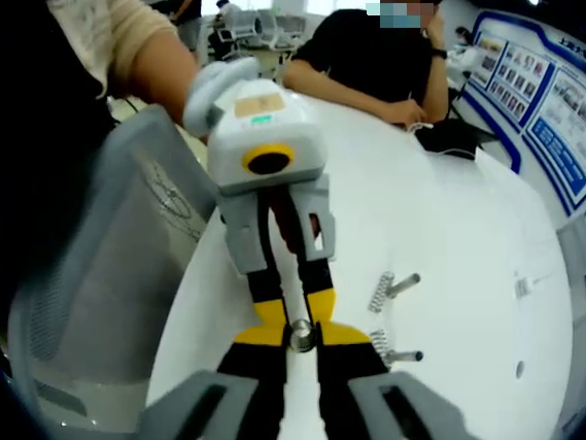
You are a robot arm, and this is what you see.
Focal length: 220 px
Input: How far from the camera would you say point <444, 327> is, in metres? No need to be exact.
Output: ~0.21 m
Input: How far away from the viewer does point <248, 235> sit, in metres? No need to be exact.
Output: ~0.15 m
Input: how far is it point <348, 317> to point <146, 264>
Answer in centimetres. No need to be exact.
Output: ~25 cm
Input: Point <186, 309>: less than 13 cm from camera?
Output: nope
